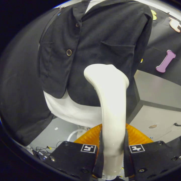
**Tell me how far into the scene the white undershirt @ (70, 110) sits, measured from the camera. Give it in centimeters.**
About 34 centimeters.

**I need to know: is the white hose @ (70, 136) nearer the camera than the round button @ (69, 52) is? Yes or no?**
No.

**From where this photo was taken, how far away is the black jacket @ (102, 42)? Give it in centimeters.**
About 19 centimeters.

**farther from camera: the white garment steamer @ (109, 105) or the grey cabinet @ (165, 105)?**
The grey cabinet.

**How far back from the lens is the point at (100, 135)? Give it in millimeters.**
About 100 millimeters.

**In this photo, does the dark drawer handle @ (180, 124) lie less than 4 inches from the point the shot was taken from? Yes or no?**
No.

